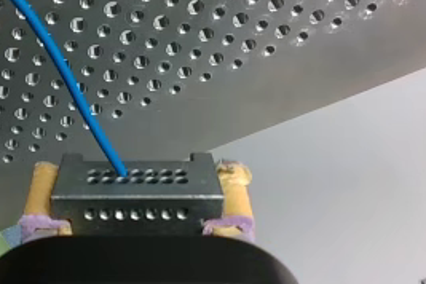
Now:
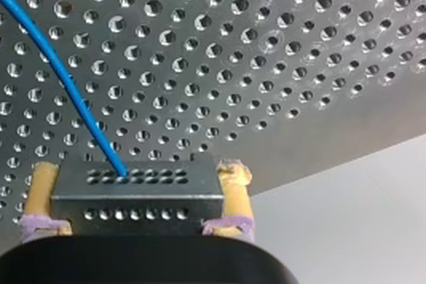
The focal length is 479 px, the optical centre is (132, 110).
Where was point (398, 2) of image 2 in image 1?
out of view
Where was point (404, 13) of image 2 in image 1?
out of view
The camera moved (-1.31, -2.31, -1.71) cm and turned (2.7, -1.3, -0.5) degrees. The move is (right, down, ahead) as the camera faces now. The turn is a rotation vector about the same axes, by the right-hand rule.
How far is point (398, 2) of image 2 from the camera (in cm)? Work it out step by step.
Same point in image 1: out of view, so can't triangulate
Depth by eye ≈ 26.1 cm
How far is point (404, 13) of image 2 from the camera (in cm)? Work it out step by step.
Same point in image 1: out of view, so can't triangulate
Depth by eye ≈ 26.2 cm
